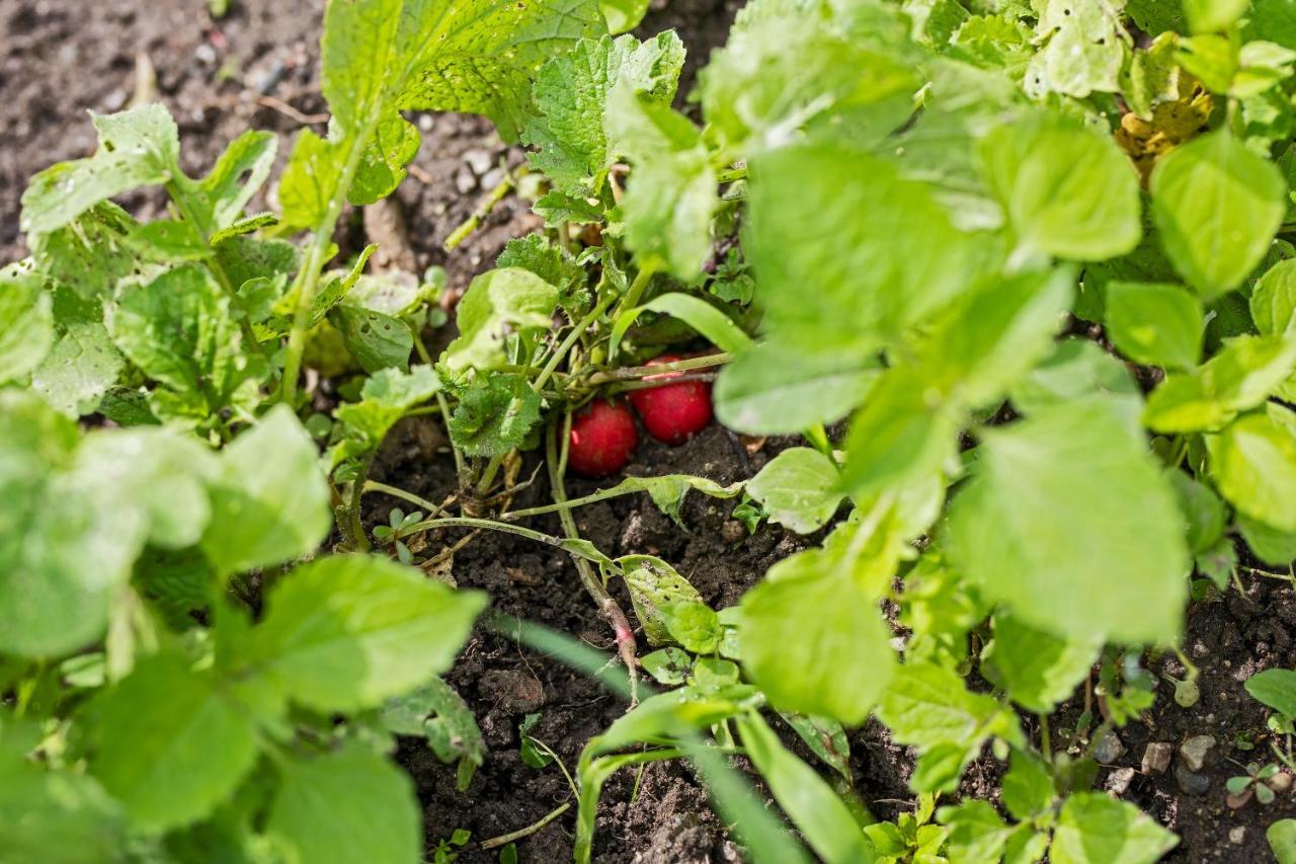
**Question:** What is the distance between the camera and the red radish located at column 672, row 405?
**Answer:** That's 22.4 in.

**Question:** distance camera the spot at pixel column 1088, row 212
**Answer:** Maybe 15.6 in.

**Question:** how about the green leaf located at column 1074, row 527, is it farther than 30 in from the camera
Reply YES or NO.
**Answer:** NO

